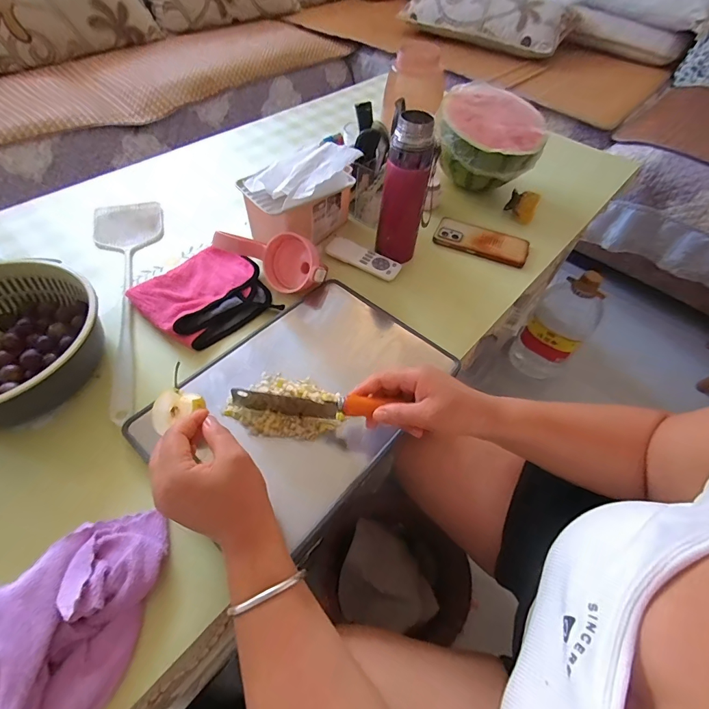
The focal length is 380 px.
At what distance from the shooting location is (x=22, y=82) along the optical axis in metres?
1.139

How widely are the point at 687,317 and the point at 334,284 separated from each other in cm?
130.0

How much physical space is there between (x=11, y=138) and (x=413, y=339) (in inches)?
44.86

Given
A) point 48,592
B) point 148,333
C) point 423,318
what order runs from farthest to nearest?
point 423,318 → point 148,333 → point 48,592

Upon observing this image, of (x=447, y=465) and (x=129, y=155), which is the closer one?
(x=447, y=465)

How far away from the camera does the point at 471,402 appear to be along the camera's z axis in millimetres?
368

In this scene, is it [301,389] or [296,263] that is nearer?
[301,389]

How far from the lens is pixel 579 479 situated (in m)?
0.401

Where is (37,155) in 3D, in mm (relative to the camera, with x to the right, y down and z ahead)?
(-816, -511, 979)

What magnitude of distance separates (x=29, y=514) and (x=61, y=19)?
1550 millimetres

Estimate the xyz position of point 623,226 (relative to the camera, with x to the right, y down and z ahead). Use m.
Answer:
(0.824, -0.391, 1.165)

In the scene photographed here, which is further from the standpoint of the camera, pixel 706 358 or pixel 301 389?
pixel 706 358

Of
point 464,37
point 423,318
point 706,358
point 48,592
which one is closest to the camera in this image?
point 48,592

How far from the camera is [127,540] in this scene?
0.360 m

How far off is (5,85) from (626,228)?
1895 millimetres

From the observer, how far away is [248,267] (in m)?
0.601

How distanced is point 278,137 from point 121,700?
0.948 metres

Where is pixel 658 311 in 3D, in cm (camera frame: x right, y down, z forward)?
(101.0, -14.4, 126.4)

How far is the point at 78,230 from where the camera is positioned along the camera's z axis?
658 millimetres

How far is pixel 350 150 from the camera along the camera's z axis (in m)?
0.528

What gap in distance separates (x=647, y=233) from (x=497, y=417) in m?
1.156

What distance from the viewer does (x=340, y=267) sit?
63.0 centimetres

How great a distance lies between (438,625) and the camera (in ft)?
1.914
